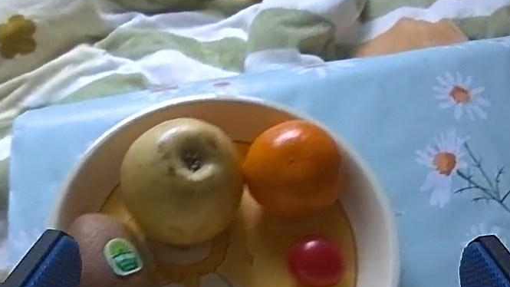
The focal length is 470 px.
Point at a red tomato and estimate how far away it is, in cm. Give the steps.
Pixel: (314, 261)
Edges: (292, 274), (342, 254)
Span in pixels = sqrt((342 - 292)**2 + (274 - 254)**2) = 54 px
True span ~ 3.0 cm
Distance = focal length * true span / span in pixels = 470 * 3.0 / 54 = 26.1 cm
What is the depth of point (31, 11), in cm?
60.6
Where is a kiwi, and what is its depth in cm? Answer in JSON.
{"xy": [110, 275], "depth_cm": 21.7}
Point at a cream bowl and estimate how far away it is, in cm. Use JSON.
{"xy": [375, 225], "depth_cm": 26.9}
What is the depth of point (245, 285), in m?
0.259
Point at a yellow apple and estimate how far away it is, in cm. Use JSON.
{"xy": [185, 183], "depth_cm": 23.6}
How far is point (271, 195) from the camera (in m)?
0.262
